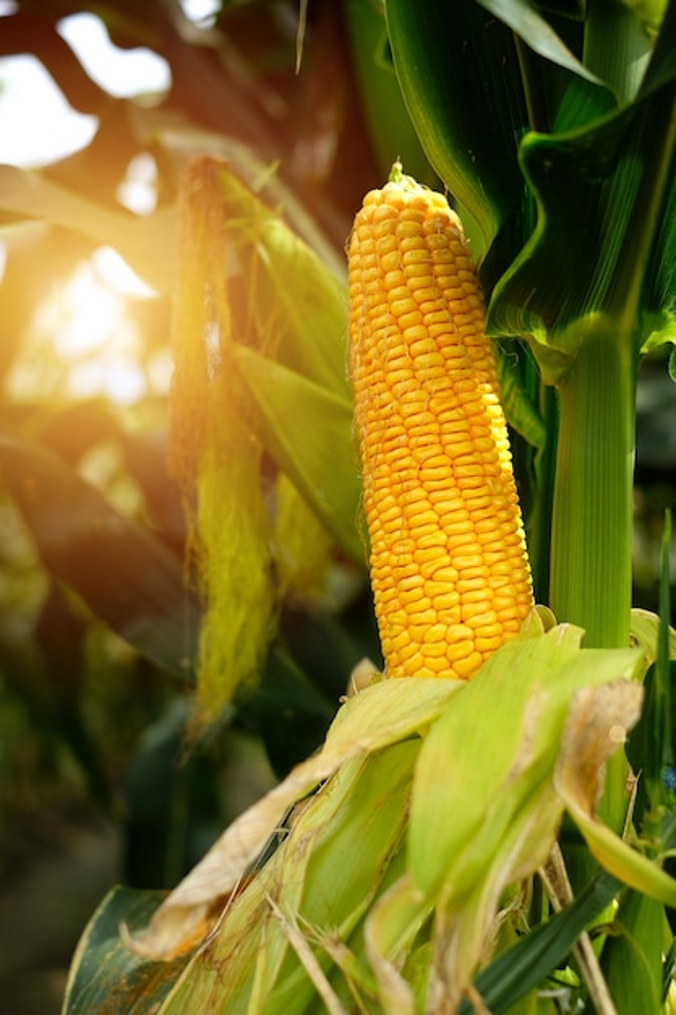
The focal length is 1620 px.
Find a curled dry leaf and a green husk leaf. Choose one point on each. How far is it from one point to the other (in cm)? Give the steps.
Curled dry leaf: pixel (273, 809), depth ≈ 49.6 cm
Green husk leaf: pixel (503, 785), depth ≈ 47.6 cm
Difference in the image plane ≈ 6.9 cm
Depth difference = 49.6 − 47.6 = 2.0 cm
Total distance = √(difference in the image plane² + depth difference²) = √(6.9² + 2.0²) = 7.2 cm
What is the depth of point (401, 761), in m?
0.553
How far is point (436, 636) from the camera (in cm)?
54.6
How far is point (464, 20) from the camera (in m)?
0.556
